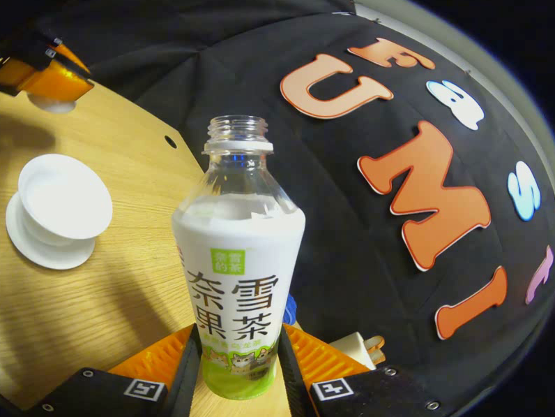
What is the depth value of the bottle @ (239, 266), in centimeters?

It's roughly 7.6 centimeters from the lens.

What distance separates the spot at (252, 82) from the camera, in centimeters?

About 55.7 centimeters from the camera.

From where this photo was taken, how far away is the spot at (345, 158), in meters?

That's 0.545 meters.

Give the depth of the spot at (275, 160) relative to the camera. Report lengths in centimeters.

About 59.2 centimeters.

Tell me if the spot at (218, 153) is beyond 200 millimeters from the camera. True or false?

false

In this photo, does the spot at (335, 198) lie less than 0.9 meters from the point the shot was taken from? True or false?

true

